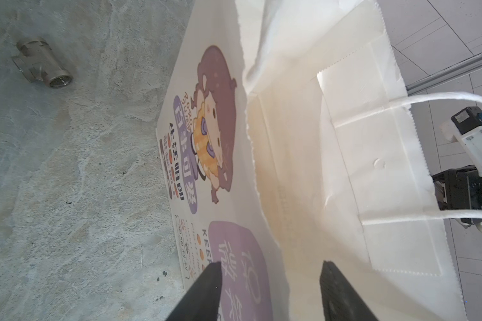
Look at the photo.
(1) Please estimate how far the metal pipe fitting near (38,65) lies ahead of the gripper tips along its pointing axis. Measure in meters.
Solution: 0.188 m
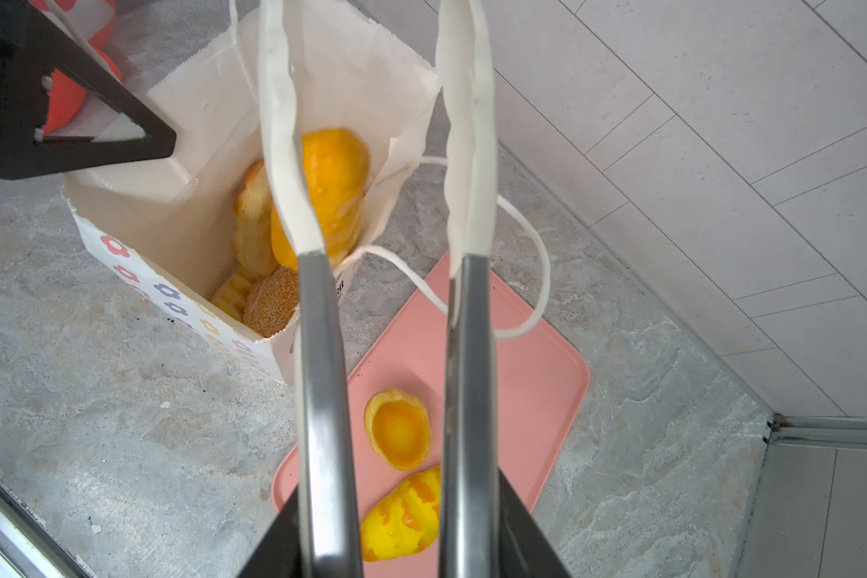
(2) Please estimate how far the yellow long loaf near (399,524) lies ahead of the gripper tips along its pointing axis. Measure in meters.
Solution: 0.169 m
